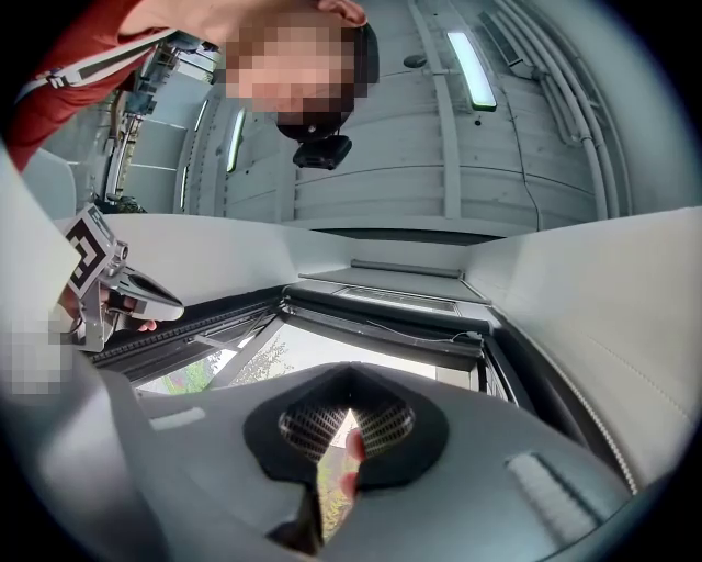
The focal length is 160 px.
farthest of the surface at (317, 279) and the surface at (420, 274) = the surface at (420, 274)
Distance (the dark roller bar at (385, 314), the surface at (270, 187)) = 2450 mm
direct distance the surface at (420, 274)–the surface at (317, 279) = 688 mm
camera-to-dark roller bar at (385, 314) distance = 467 mm
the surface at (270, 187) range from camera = 2061 mm
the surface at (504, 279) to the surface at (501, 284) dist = 22 mm
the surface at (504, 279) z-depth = 404 mm
